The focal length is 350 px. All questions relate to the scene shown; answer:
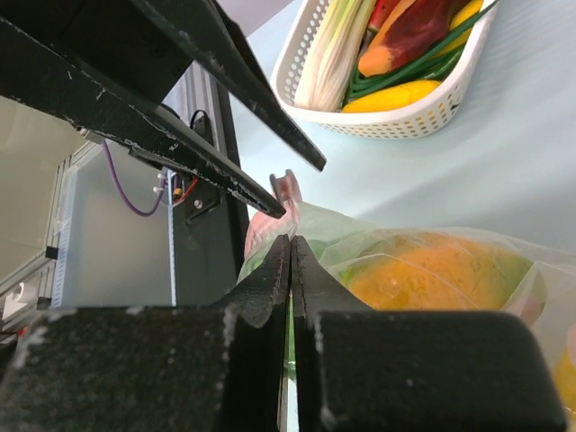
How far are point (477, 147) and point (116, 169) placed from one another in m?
0.734

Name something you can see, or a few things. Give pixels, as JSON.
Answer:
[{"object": "orange-yellow fruit", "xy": [423, 270]}]

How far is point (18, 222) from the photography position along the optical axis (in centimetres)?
82.9

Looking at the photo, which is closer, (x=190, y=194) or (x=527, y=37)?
(x=527, y=37)

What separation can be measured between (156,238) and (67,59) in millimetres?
557

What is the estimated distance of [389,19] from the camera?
41.8cm

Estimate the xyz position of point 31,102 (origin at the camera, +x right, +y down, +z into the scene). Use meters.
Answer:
(-0.073, -0.028, 0.102)

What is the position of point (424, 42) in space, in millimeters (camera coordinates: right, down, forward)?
(146, -164, 370)

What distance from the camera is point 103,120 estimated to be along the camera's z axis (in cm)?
11.5

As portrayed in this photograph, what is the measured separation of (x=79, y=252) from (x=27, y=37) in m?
0.762

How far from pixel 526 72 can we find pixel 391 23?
160 millimetres

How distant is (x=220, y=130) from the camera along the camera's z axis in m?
0.626

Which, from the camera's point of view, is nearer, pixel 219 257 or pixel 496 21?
pixel 496 21

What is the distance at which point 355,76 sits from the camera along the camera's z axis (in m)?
0.431

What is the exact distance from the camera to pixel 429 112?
0.354 metres

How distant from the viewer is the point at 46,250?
0.783 metres

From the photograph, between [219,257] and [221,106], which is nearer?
[219,257]

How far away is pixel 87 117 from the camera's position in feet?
0.368
